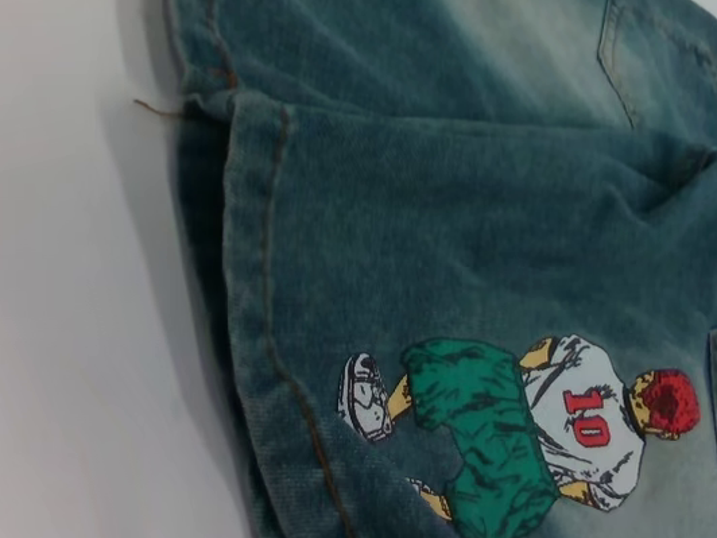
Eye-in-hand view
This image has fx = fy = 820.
**Is the shorts at (x=256, y=371) nearer the camera than the spot at pixel (x=375, y=28), or is it the reverse?**
The shorts at (x=256, y=371)

**Which is closer to where the photo was taken from, the spot at pixel (x=551, y=390) or the spot at pixel (x=260, y=286)?**
The spot at pixel (x=260, y=286)

**Range to the spot at pixel (x=233, y=409)? A rough figure will do.**
20 centimeters

**Tell me the distance from the camera to the spot at pixel (x=588, y=89). A rough figure will do.**
39 centimeters

**camera to the spot at pixel (x=85, y=345) distance pls
A rough figure will do.**
18 centimeters

**Let me know the depth of the spot at pixel (x=341, y=441). A rough figure will do.**
20 centimeters

